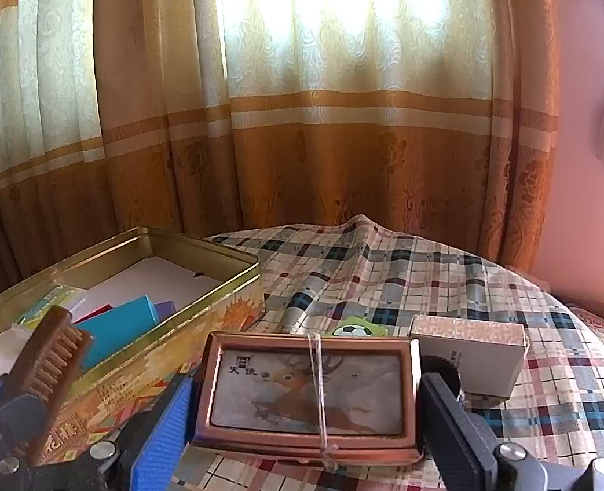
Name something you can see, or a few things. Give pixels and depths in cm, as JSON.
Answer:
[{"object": "tin", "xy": [162, 355], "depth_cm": 21.9}, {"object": "pale carton", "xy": [469, 349], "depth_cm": 19.4}, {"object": "brush", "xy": [52, 355], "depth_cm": 11.6}]

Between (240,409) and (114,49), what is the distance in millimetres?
818

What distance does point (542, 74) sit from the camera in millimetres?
437

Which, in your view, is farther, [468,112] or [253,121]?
[253,121]

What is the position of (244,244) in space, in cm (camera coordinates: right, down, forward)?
(-7.2, -0.2, 44.4)

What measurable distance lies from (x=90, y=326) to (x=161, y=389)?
6.8 centimetres

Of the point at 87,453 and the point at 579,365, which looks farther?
the point at 579,365

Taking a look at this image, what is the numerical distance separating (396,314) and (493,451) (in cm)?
23.2

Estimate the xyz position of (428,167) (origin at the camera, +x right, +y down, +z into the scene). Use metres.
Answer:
(0.242, -0.154, 0.645)

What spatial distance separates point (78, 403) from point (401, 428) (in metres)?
0.179

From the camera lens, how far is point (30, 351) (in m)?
0.111

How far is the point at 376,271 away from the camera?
364 millimetres

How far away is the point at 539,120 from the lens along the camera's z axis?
0.470 metres

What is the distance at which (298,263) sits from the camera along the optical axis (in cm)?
39.8

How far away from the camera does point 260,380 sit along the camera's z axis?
10.7 centimetres

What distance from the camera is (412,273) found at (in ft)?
1.149

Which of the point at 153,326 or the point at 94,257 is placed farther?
the point at 94,257

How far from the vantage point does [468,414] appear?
0.084m
